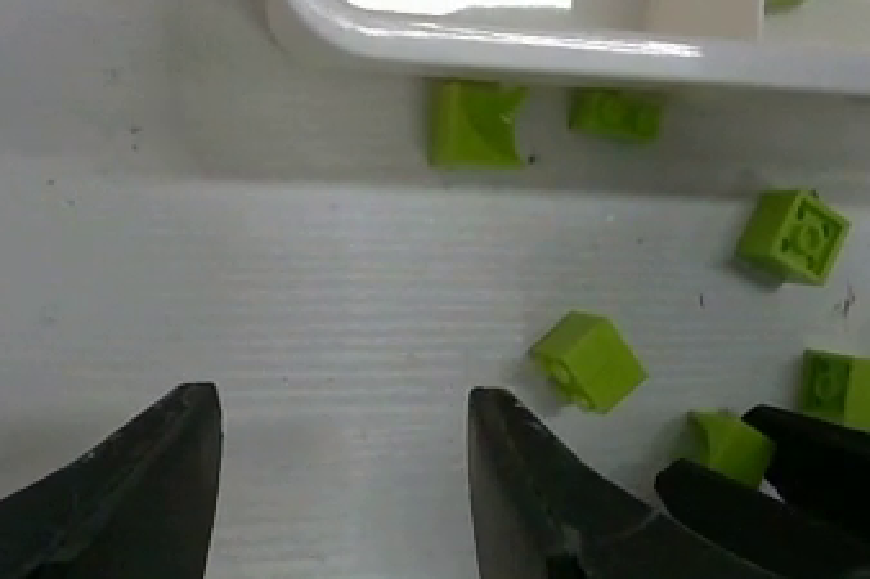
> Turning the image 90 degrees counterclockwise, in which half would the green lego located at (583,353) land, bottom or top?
top
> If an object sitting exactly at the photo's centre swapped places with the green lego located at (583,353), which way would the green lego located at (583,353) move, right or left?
left
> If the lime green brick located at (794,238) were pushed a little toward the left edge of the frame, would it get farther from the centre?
no
